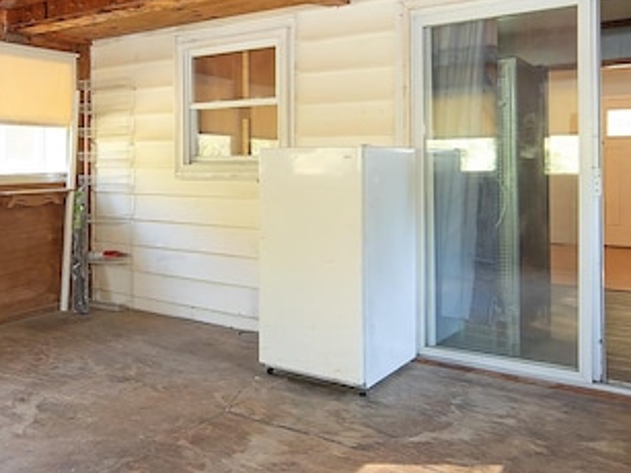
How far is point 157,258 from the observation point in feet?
19.1

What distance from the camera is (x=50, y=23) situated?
507cm

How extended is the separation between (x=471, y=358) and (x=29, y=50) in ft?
14.0

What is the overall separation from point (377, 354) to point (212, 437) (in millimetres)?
1161

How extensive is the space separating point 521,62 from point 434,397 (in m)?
2.10

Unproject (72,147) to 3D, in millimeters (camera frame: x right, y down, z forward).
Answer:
(-2223, -819, 6002)

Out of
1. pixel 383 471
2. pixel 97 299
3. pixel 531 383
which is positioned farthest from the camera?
pixel 97 299

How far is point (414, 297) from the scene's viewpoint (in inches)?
178

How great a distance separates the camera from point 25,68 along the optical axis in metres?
5.53

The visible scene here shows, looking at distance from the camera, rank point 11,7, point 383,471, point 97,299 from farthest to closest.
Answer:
point 97,299 → point 11,7 → point 383,471

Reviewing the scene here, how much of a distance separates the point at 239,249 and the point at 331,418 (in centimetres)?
208

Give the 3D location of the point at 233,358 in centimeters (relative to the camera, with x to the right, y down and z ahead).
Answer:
(-57, 83, 461)

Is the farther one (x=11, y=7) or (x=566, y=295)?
(x=11, y=7)

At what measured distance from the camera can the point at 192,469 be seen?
2.92 metres

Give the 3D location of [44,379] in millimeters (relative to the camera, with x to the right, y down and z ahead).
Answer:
(-1687, 891, 4052)

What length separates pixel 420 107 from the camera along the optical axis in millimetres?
4573

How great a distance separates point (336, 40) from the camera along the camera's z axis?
4.80 meters

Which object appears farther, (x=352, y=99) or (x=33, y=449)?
(x=352, y=99)

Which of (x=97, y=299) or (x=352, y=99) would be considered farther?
(x=97, y=299)

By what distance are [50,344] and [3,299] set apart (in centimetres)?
93

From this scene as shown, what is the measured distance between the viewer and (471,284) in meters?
4.60

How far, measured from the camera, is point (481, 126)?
14.7 feet

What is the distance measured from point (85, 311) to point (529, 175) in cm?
378
